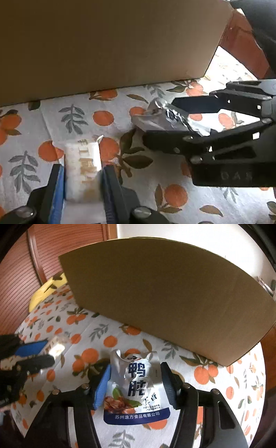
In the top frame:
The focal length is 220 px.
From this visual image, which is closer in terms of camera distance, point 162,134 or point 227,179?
point 227,179

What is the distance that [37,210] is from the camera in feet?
0.241

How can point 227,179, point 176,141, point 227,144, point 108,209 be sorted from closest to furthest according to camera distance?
point 108,209
point 227,179
point 227,144
point 176,141

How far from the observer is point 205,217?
15.6 centimetres

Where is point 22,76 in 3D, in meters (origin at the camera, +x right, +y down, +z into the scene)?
(-0.098, -0.032, 0.164)

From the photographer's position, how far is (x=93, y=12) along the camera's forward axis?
154mm

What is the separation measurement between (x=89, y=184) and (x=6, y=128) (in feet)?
0.345

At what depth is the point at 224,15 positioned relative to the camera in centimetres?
23.4

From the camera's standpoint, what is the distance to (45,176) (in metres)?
0.142

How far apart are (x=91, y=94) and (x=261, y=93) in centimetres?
17.4

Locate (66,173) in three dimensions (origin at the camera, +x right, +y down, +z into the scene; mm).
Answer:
(-38, 34, 109)

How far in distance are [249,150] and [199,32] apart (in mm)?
163

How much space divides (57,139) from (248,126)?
0.150 metres

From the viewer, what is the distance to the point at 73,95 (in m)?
0.213

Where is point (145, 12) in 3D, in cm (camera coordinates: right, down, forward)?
(1.0, -8.8, 17.8)

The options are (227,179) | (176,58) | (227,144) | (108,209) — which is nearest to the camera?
(108,209)

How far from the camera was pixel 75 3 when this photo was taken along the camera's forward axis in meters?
0.140

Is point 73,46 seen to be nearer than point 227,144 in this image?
No

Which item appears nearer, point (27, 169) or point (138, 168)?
point (27, 169)

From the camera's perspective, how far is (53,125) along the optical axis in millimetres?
178

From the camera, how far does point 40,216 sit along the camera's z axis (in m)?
0.068

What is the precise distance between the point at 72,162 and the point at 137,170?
71mm

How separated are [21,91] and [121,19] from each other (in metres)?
0.111
